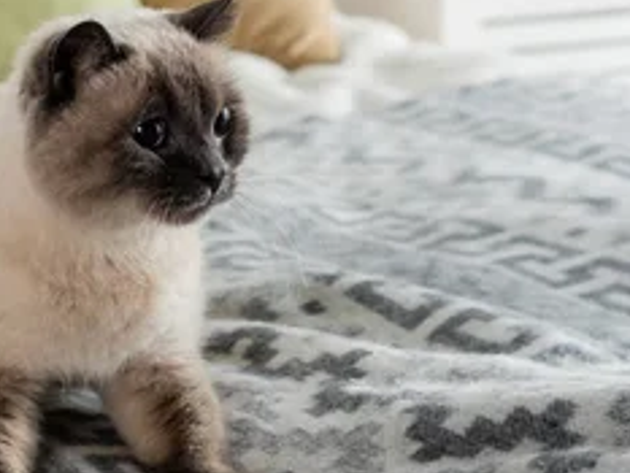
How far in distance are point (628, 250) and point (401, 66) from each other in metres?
1.00

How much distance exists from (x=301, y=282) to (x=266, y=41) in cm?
114

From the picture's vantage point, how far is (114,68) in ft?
3.92

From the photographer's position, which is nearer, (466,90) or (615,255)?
(615,255)

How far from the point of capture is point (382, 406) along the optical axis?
128 centimetres

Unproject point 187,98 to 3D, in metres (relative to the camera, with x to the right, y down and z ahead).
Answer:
(-0.08, -0.09, 1.20)

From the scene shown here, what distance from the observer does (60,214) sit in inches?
48.1

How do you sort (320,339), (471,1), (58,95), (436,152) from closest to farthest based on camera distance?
(58,95)
(320,339)
(436,152)
(471,1)

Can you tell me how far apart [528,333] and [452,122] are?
0.89 metres

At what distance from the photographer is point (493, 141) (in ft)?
7.28

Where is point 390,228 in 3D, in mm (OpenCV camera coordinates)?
(74, -8, 1869)

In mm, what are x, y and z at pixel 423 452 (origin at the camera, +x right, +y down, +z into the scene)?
(70, 140, 1235)

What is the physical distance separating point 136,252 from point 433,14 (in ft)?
6.14

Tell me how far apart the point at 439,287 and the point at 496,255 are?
0.39 feet

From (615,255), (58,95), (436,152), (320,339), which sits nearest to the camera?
(58,95)

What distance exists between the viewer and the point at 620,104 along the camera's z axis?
7.71ft

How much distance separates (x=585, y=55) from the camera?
324 cm

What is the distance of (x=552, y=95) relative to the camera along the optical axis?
94.4 inches

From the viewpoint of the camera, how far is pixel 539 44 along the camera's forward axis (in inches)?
126

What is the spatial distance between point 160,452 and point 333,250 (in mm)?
561

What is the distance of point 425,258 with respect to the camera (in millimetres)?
1718

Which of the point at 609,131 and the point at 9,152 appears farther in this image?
the point at 609,131

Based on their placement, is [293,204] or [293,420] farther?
[293,204]
